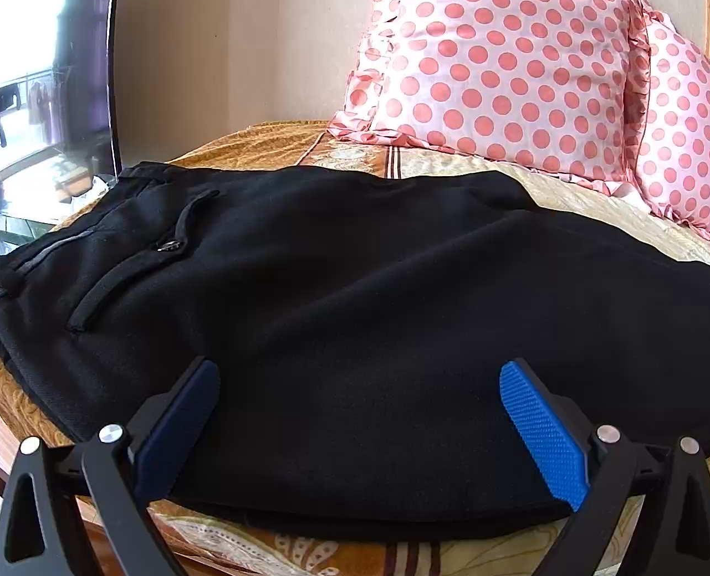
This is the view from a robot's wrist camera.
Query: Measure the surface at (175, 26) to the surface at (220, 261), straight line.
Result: It comes to 71.8 cm.
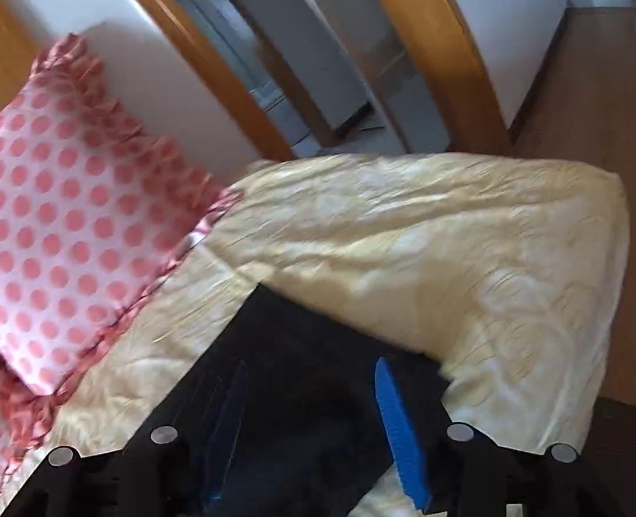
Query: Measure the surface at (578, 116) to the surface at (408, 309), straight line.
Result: It comes to 179.3 cm.
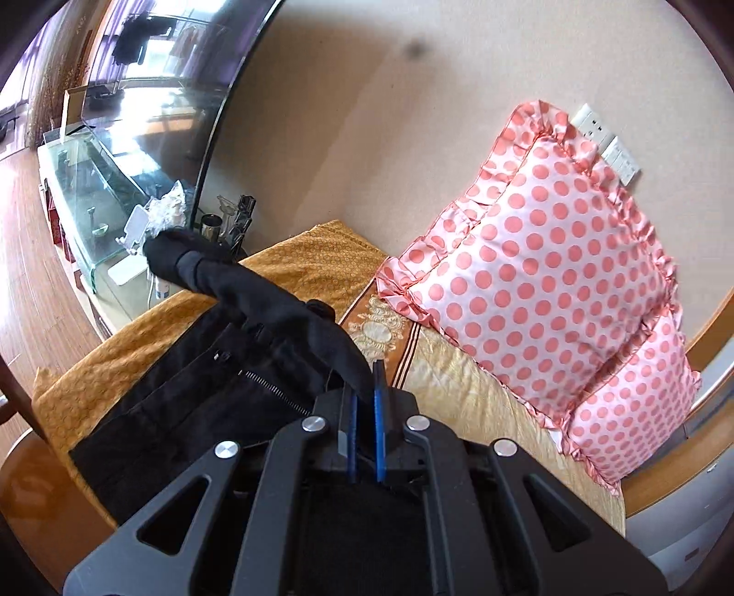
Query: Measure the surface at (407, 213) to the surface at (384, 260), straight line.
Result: It comes to 11.2 cm.
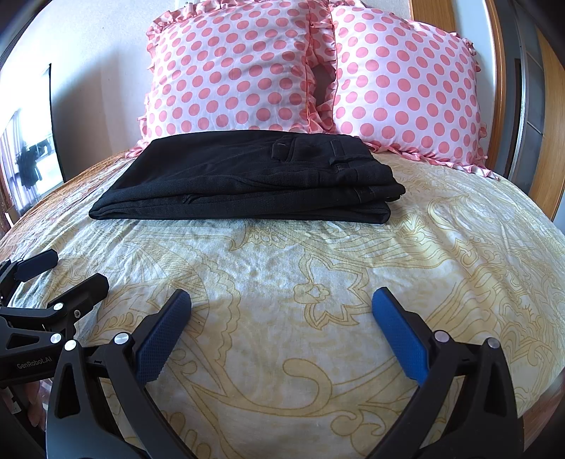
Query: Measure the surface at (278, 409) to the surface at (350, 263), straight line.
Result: It comes to 10.0 cm.
